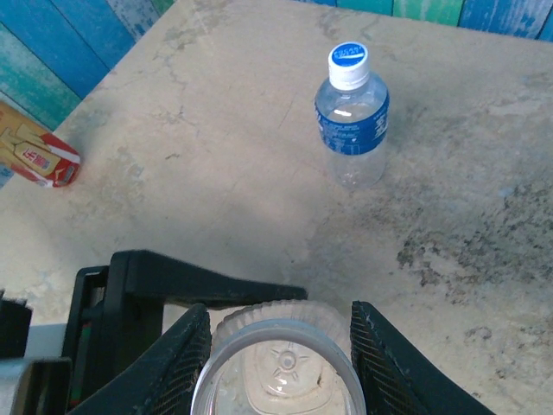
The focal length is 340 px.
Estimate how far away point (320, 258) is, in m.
0.354
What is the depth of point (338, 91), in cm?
27.1
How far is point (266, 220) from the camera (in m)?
0.389
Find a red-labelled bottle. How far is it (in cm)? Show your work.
Position in the image: (34, 156)
Endpoints: (16, 172), (45, 129)
Apparent size = √((45 − 16)² + (172 − 129)²) = 52 px
Actual size ≈ 7.0 cm
Depth = focal length × actual size ÷ apparent size = 340 × 7.0 ÷ 52 = 45.8 cm
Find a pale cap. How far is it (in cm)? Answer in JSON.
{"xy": [281, 363], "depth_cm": 12.0}
